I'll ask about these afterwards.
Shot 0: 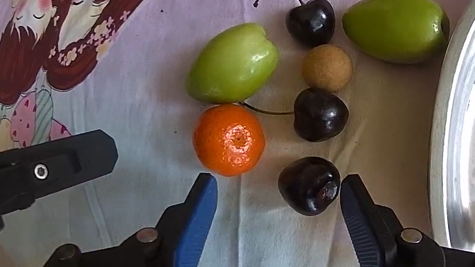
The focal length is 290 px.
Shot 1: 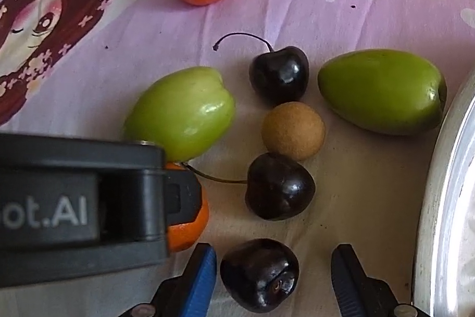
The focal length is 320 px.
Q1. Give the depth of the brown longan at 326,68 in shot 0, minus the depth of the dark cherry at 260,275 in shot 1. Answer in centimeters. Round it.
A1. 3 cm

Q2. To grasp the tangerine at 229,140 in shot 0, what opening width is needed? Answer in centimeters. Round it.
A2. 4 cm

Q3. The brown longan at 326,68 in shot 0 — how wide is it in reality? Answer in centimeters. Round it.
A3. 3 cm

